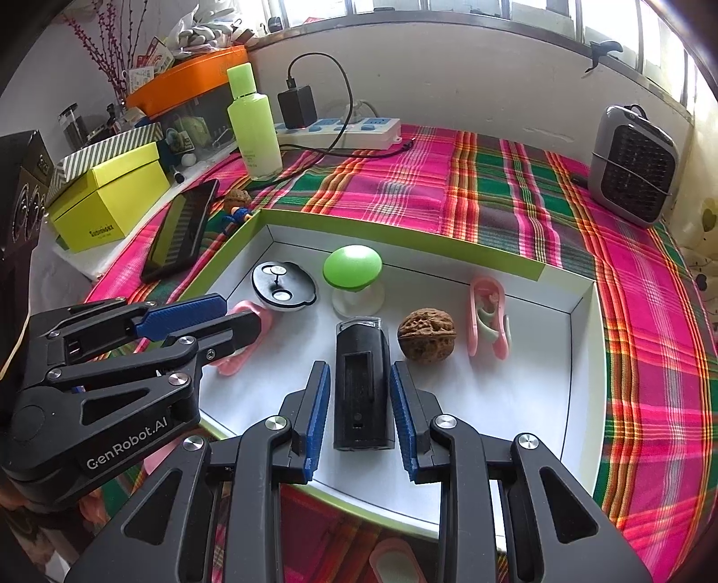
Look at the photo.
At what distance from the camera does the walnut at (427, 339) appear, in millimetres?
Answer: 129 mm
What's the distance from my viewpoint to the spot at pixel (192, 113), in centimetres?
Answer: 35.9 cm
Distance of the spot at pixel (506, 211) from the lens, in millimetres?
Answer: 217 mm
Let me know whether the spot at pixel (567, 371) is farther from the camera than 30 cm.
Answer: Nope
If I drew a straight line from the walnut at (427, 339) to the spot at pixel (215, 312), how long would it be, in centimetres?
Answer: 12.1 cm
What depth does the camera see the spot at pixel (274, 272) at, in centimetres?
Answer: 17.5 cm
